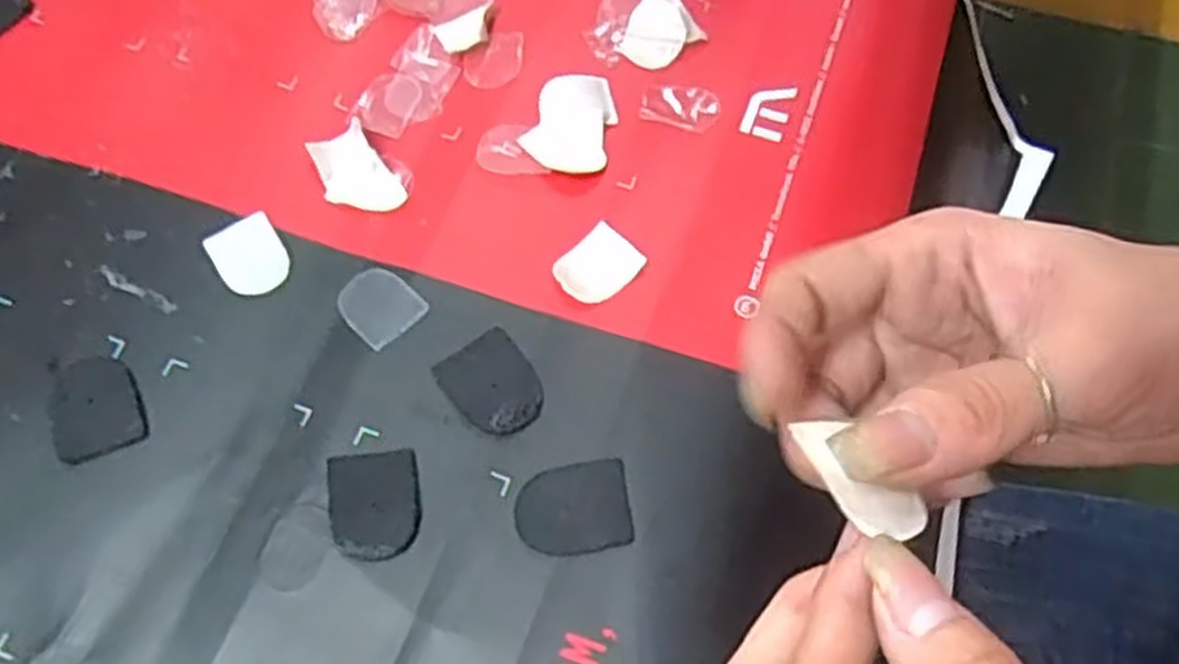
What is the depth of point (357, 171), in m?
0.35
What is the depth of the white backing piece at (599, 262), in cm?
33.2
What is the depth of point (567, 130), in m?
0.36
